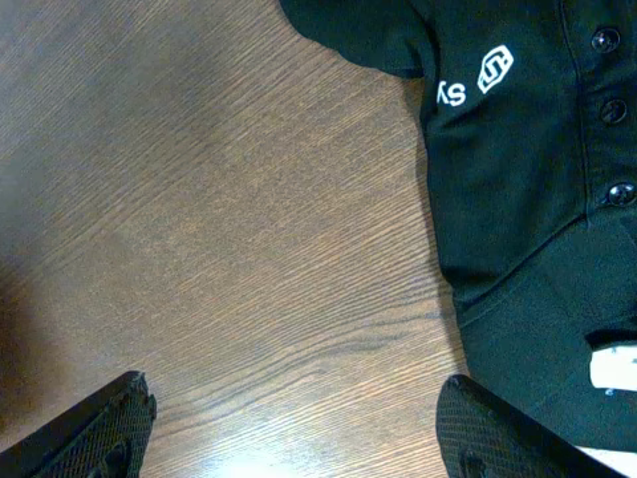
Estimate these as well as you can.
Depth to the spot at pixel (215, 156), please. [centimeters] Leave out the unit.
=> 30.0
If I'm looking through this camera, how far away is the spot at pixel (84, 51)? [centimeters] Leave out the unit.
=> 31.4
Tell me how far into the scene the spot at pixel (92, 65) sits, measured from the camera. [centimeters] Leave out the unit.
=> 31.4
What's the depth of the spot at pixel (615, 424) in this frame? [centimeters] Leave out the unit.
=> 26.0
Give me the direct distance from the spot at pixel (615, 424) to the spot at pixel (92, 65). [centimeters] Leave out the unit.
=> 42.3
